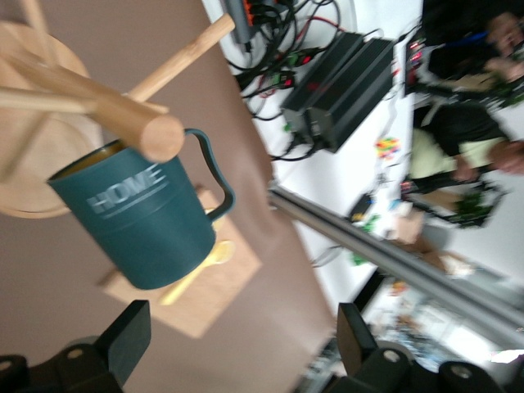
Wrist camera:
**Alignment to the mug, two components please: lateral and vertical.
A. 64mm to the right; 57mm down B. 64mm to the left; 57mm up C. 64mm to the left; 57mm down D. 64mm to the right; 57mm up**
B.

**What move in the gripper's own frame would carry the fingertips to the wooden rod @ <160, 77>?
A. 50mm to the left; 131mm down; 30mm forward B. 50mm to the right; 131mm up; 30mm forward C. 50mm to the right; 131mm down; 30mm forward D. 50mm to the left; 131mm up; 30mm forward**
D.

